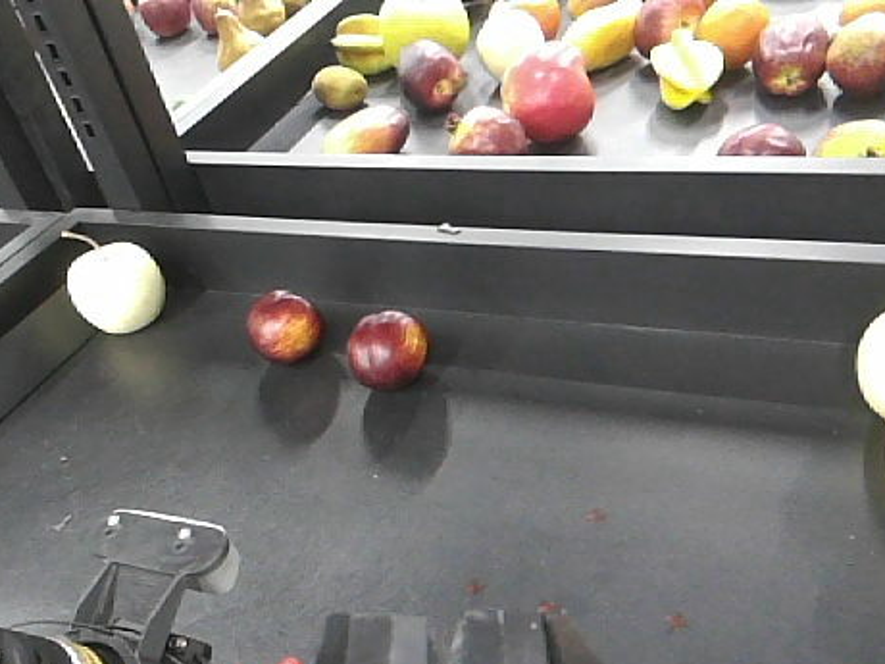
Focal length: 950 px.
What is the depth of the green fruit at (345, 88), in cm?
121.4
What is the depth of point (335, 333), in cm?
84.0
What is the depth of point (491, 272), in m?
0.79
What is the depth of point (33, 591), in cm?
66.7
